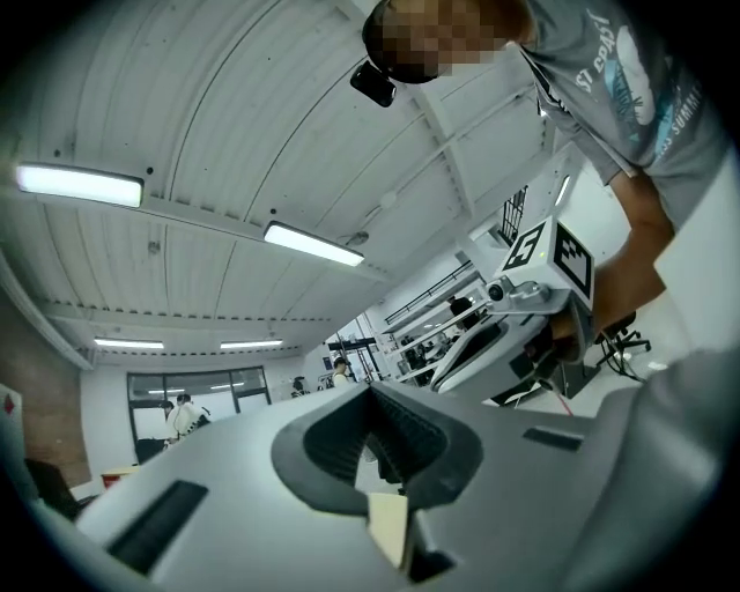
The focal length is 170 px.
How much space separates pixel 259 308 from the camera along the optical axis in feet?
9.50

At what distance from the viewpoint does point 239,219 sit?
4.791 feet

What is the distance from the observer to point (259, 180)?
128.8cm

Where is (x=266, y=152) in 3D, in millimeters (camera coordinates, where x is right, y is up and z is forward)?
(-885, 1243, 1107)

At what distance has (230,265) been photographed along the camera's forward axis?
181.5 cm

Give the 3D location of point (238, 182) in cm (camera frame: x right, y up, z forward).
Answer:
(-116.4, 101.9, 116.5)

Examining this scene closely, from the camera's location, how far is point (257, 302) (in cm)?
272.2

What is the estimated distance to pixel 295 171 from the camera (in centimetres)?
143.3

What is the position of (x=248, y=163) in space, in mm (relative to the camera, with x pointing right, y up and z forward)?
(-1037, 1135, 1087)

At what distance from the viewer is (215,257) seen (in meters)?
1.58

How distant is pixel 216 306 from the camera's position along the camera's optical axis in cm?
214.9

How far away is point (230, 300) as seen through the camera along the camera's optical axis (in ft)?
7.40
